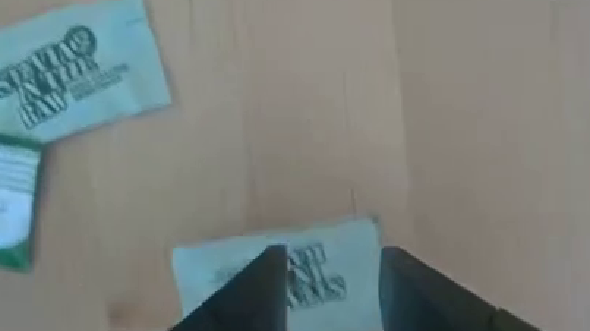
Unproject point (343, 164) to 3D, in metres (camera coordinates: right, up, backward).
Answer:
(0.014, 0.000, -0.137)

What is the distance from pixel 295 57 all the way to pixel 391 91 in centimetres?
2.9

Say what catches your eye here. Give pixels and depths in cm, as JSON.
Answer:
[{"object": "packet", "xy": [325, 283], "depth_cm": 13.6}]

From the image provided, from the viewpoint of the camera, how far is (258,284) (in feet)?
0.259

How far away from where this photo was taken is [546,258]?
13.9 centimetres

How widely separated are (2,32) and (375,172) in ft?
0.365

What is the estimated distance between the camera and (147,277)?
0.440 ft

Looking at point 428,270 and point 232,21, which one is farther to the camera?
point 232,21

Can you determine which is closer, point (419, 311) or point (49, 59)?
point (419, 311)

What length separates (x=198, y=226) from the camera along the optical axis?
0.135 m

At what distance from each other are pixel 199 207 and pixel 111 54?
0.160ft

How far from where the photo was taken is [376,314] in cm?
13.6

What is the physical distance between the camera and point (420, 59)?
13.8 cm

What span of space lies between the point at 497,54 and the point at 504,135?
0.076ft

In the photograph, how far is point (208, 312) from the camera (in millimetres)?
68

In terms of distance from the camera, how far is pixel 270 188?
0.136 meters

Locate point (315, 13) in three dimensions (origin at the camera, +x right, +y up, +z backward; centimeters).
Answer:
(0.6, 4.2, -13.7)
